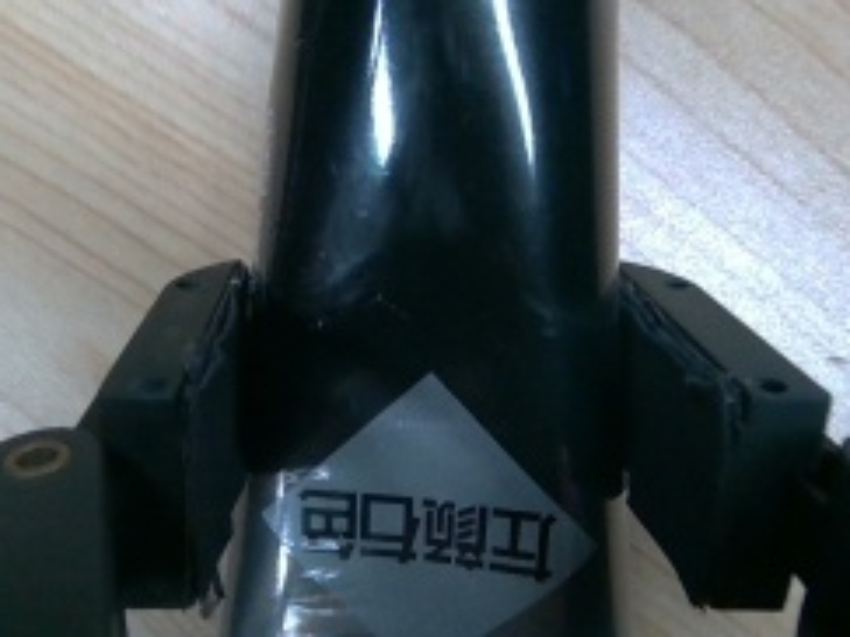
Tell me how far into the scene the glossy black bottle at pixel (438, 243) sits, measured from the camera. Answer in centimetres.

7.7cm.

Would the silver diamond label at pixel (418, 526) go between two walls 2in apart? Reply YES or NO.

YES.

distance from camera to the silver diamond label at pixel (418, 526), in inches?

3.0in.

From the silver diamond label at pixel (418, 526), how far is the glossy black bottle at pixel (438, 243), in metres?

0.028m.

